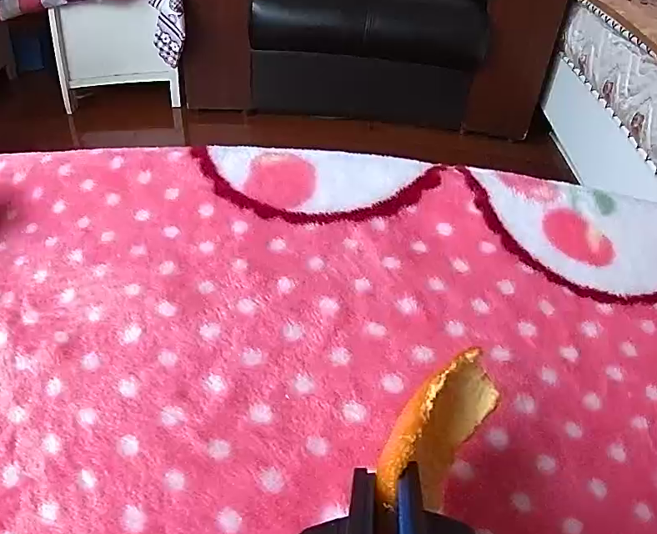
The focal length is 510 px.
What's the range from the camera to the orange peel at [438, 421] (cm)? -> 11.8 centimetres from the camera.
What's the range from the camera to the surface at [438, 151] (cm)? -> 121.2 centimetres from the camera.
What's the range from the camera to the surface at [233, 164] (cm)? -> 22.2 centimetres from the camera.
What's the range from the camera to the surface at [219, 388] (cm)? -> 15.4 centimetres from the camera.
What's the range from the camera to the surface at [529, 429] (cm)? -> 14.7 centimetres from the camera.
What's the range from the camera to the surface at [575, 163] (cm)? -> 103.5 centimetres from the camera.
